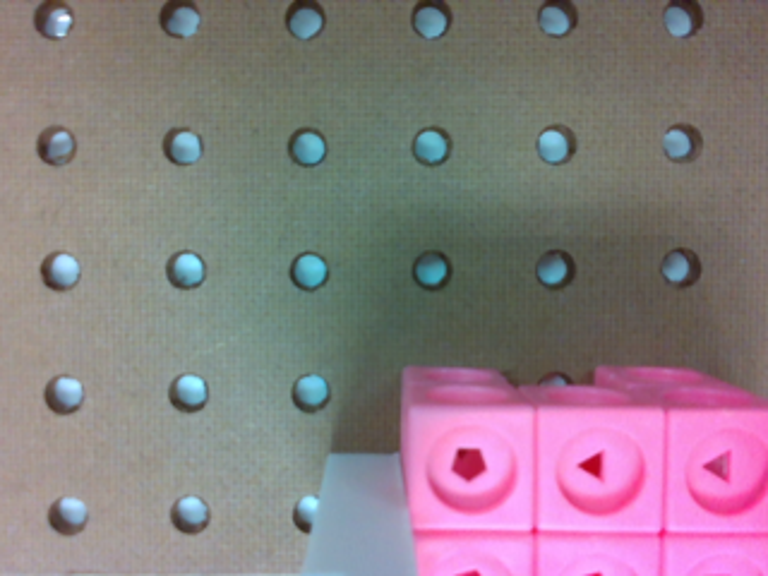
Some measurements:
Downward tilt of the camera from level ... 87°
